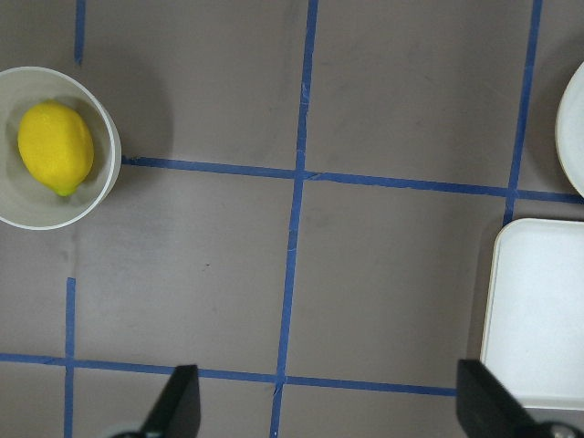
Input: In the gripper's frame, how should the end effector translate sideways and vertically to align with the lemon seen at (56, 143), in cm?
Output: left 24.0 / up 10.2
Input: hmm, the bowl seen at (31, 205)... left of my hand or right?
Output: left
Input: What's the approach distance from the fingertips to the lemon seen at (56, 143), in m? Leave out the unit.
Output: 0.257
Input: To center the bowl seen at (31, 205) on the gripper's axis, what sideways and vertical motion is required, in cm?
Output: left 28.3 / up 4.1
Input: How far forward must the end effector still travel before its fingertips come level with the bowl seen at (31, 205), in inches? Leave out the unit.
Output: 11.1
